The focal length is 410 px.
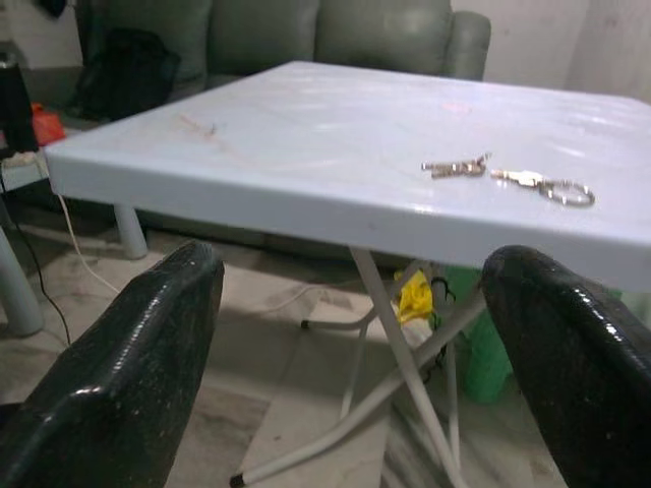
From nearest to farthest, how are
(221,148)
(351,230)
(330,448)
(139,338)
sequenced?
(139,338) → (351,230) → (221,148) → (330,448)

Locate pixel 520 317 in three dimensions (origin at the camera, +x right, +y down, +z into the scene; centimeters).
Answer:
(4.0, 1.6, 8.5)

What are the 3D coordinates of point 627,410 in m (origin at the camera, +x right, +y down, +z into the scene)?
(0.043, 0.024, 0.058)

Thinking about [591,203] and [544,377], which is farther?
[591,203]

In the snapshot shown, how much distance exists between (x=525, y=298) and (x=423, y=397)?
1.950ft

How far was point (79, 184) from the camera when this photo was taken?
0.38 metres

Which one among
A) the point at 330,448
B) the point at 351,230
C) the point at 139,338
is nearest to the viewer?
the point at 139,338

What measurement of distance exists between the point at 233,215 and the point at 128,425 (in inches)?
11.79

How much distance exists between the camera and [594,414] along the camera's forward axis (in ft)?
0.21

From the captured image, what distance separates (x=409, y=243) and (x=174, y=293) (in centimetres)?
26.2

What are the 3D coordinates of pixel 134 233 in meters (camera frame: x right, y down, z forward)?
(-0.642, -0.015, 1.404)

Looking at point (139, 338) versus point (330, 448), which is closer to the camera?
point (139, 338)

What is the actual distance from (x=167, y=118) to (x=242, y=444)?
2.219 feet

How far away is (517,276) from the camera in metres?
0.09

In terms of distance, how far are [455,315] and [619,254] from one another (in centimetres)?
31.9

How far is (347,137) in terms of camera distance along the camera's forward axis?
45.4 centimetres

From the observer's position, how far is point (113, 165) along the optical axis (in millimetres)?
363

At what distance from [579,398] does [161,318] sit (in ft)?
0.23

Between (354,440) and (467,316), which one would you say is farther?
(354,440)

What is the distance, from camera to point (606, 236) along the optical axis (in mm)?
287

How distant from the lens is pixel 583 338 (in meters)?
0.07

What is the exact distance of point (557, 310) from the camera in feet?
0.23

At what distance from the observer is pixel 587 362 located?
0.07 metres
